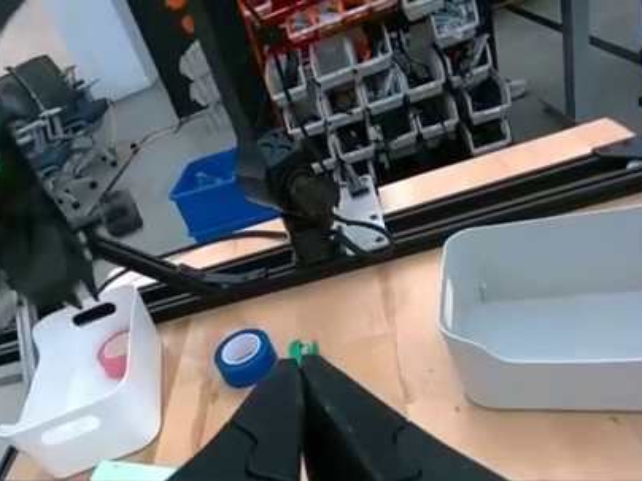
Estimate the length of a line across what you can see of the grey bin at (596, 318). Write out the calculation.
Actual span ~ 15.1 cm
Edges: (595, 211), (595, 410)
Apparent span = 410 - 211 = 199 px
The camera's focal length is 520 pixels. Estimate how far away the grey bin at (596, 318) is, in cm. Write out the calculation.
Distance from the camera = focal length * actual span / apparent span = 520 * 15.1 / 199 = 39.5 cm
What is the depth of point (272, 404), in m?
0.081
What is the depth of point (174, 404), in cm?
53.4
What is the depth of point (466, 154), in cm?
217.0
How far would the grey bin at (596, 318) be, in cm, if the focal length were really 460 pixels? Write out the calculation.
Distance from the camera = focal length * actual span / apparent span = 460 * 15.1 / 199 = 34.9 cm
